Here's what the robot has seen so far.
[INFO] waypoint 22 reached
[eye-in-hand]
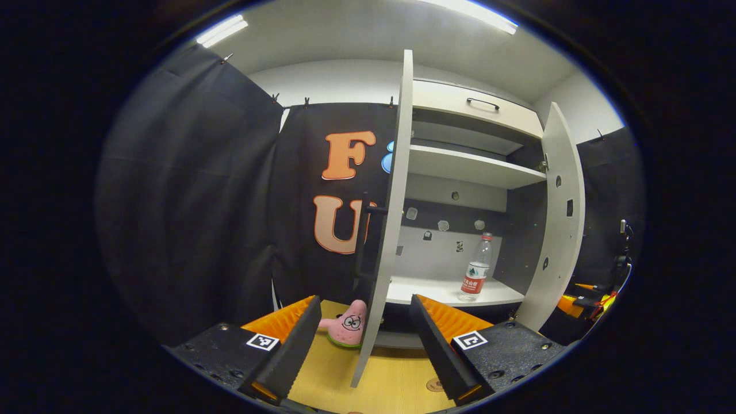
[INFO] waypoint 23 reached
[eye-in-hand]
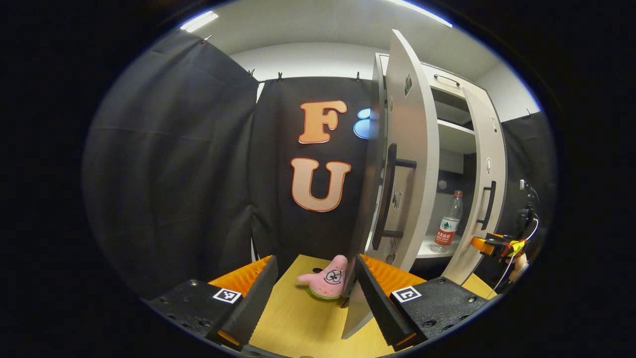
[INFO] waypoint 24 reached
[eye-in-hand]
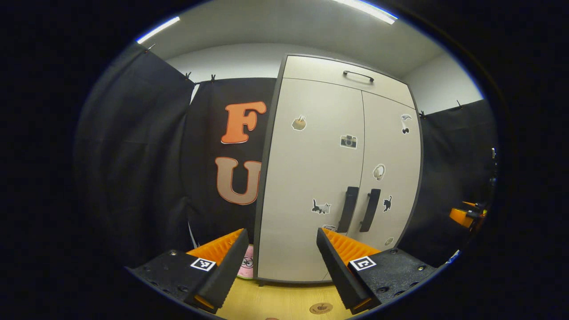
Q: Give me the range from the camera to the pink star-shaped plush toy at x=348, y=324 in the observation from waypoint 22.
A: 50.8 centimetres
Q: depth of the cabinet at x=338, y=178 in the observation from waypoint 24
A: 40.0 centimetres
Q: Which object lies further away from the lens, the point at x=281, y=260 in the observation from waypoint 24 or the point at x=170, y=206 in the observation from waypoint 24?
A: the point at x=170, y=206 in the observation from waypoint 24
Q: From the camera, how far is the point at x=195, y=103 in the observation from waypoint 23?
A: 48.6 centimetres
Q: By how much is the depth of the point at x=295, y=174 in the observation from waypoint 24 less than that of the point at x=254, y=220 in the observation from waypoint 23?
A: 45.4 centimetres
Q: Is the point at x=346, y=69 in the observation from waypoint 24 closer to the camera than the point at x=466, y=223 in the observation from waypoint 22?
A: yep
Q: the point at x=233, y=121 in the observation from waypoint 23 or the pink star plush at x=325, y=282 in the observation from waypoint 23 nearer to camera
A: the pink star plush at x=325, y=282 in the observation from waypoint 23
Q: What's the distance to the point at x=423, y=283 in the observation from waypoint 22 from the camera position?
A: 56.7 centimetres
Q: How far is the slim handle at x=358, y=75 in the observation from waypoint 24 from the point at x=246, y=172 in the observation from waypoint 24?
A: 83.5 centimetres
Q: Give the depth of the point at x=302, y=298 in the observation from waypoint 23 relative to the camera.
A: 46.5 centimetres
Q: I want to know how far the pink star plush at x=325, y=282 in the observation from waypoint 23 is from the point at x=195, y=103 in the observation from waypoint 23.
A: 102.0 centimetres
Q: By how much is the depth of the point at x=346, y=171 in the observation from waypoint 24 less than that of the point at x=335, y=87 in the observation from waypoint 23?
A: 49.6 centimetres
